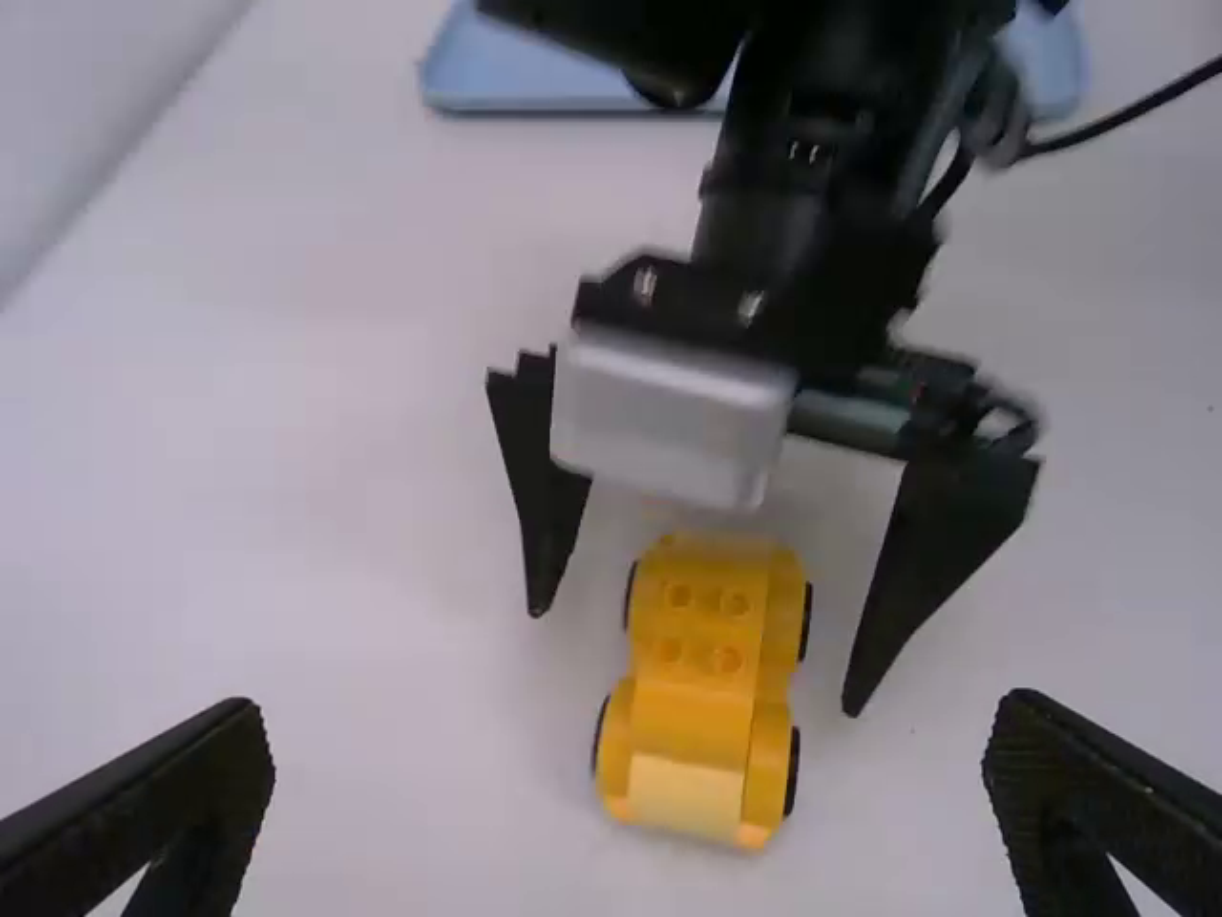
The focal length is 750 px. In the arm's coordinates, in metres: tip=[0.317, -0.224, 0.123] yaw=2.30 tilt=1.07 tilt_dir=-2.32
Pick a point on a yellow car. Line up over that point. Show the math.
Yellow car: pixel (697, 740)
Going straight down, the gripper lands at: (714, 874)
Gap right in the picture ≈ 0.000 m
Gap up in the picture ≈ 0.028 m
Picture right, in the arm's axes = (cos(yaw), sin(yaw)) = (cos(2.30), sin(2.30)) = (-0.666, 0.746)
Picture up, in the arm's axes = (-sin(yaw), cos(yaw)) = (-0.746, -0.666)
Move = gap right · picture right + gap up · picture up = 0.000 · (-0.666, 0.746) + 0.028 · (-0.746, -0.666) = (-0.021, -0.019) m
Goal = tip + move = (0.317, -0.224) + (-0.021, -0.019) = (0.296, -0.243) m
Distance to move = √((-0.021)² + (-0.019)²) = 0.028 m
Lined up already (within 0.02 m)? 0.028 ≥ 0.02, so no
